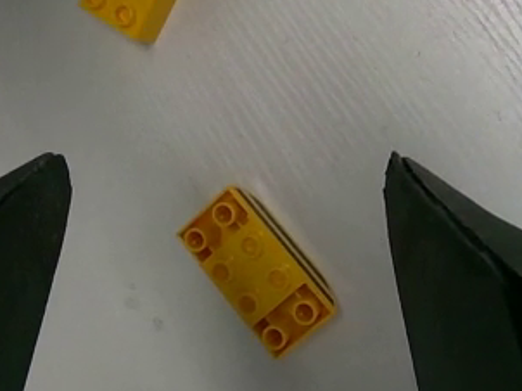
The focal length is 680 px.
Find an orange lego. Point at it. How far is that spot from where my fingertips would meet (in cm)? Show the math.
Where the fingertips would meet: at (225, 172), depth ~ 14.9 cm
Orange lego: at (282, 298), depth ~ 26.0 cm
Ahead = object depth - fingertip depth = 26.0 - 14.9 = 11.1 cm
Right of the fingertips ~ 1.7 cm
Down from the fingertips ~ 6.1 cm
Total distance = sqrt(ahead**2 + right**2 + down**2) = sqrt(11.1**2 + 1.7**2 + 6.1**2) = 12.8 cm
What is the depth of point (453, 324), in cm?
10.2
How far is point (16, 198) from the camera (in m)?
0.119
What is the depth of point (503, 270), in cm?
8.6
